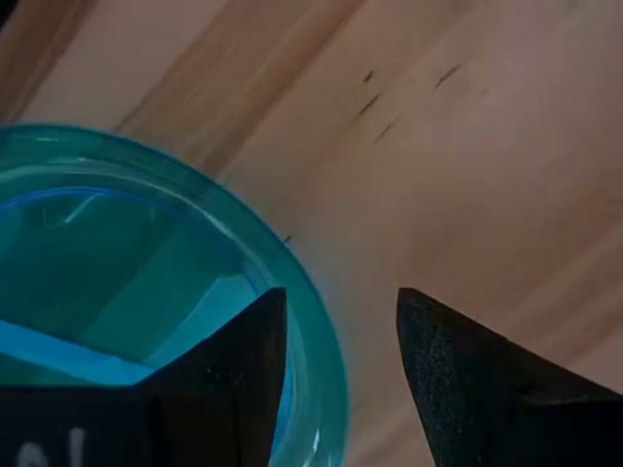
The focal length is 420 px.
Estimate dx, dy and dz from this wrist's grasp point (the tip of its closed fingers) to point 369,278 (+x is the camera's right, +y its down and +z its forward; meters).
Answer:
(0.006, -0.008, 0.009)

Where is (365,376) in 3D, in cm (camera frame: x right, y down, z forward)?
(1.6, 4.3, 12.6)

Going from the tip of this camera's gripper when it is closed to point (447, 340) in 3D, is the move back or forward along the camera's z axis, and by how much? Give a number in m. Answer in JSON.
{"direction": "back", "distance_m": 0.032}

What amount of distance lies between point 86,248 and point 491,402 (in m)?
0.113

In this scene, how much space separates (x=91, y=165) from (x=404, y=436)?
122 mm

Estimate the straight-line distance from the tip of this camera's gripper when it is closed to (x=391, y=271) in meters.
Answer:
0.017

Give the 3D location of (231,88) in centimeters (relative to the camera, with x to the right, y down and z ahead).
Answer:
(-2.0, -3.7, 10.8)

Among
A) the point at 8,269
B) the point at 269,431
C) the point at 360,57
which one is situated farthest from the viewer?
the point at 8,269

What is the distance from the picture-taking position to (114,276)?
0.124 metres

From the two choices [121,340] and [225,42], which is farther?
[121,340]

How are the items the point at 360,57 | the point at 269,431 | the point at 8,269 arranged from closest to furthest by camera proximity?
1. the point at 269,431
2. the point at 360,57
3. the point at 8,269

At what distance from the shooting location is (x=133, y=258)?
0.123 m

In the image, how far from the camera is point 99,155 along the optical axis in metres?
0.114

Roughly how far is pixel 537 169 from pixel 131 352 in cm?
12.7

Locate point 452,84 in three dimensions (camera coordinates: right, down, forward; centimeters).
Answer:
(3.5, -3.7, 10.4)

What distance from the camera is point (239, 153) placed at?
11.2 cm

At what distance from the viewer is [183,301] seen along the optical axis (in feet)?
0.408

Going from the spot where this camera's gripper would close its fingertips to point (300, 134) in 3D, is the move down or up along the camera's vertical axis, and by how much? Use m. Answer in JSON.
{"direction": "up", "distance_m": 0.046}

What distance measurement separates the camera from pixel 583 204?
0.358 feet

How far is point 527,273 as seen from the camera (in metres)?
0.115

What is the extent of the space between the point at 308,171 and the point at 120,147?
0.169 ft

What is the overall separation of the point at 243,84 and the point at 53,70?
0.051 m

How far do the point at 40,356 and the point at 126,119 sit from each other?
8.0 cm

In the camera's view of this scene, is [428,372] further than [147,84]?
No

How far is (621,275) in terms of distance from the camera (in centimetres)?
11.3

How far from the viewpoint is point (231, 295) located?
12.3 cm

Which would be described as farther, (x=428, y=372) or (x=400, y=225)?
(x=400, y=225)
